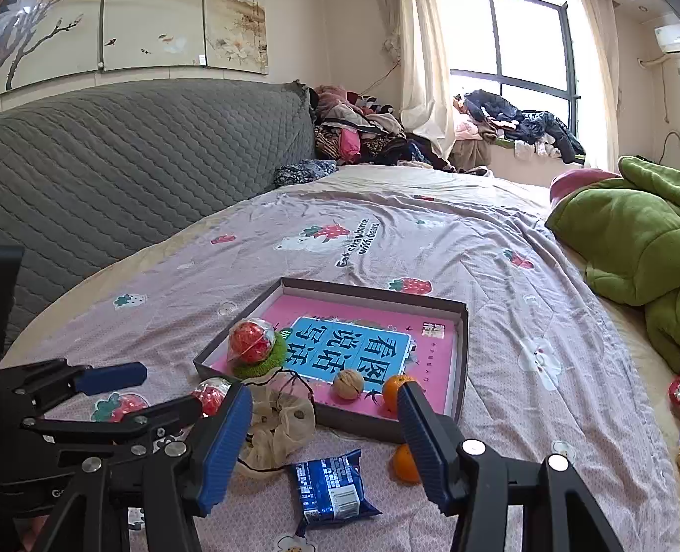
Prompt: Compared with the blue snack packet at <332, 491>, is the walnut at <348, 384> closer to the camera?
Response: no

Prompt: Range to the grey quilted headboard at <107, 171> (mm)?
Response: It's 650 millimetres away.

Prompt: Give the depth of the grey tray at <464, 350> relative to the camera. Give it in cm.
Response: Looks like 33.6 centimetres.

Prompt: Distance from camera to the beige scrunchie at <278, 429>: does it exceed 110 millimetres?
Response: yes

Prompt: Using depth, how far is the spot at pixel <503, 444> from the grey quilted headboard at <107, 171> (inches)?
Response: Looks like 40.9 inches.

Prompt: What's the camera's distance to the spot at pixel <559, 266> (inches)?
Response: Looks like 20.0 inches.

